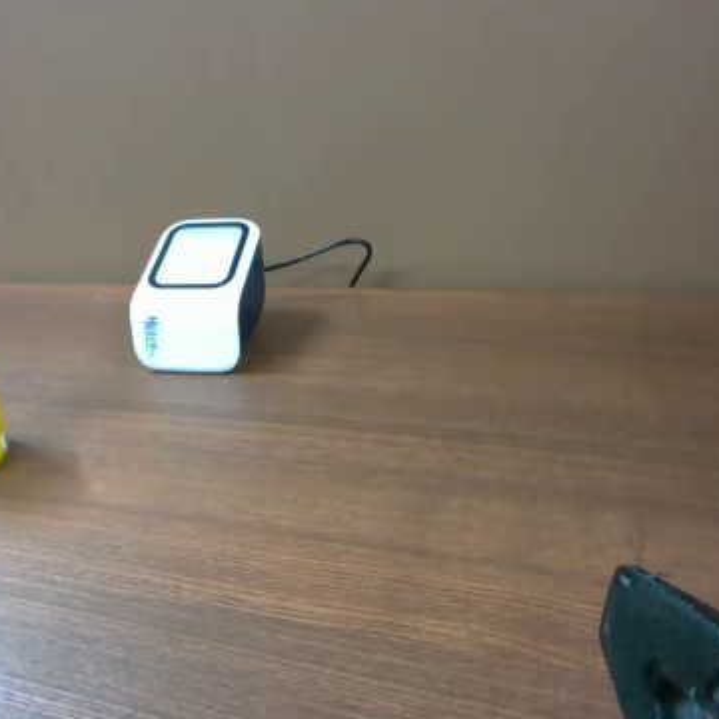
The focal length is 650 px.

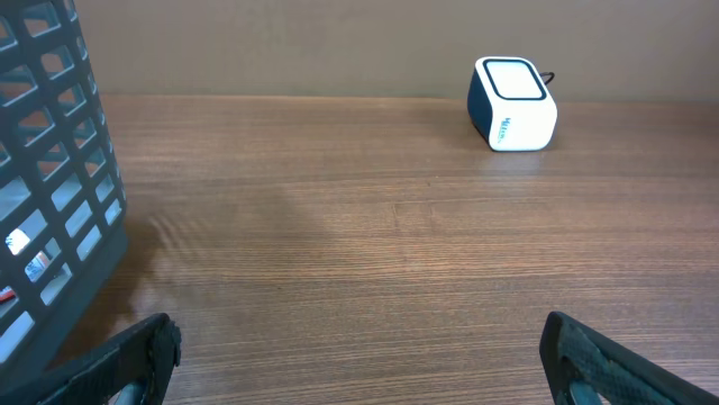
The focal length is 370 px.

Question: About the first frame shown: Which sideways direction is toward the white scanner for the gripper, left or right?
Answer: Left.

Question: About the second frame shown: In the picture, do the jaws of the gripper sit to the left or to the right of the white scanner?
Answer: Left.

